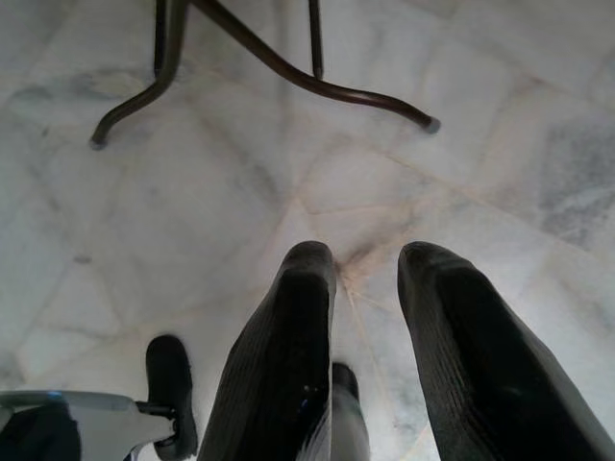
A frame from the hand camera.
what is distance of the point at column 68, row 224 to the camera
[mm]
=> 737 millimetres
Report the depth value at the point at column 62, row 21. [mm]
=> 884 millimetres
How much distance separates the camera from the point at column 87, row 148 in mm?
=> 801 millimetres
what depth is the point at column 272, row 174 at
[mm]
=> 714 millimetres
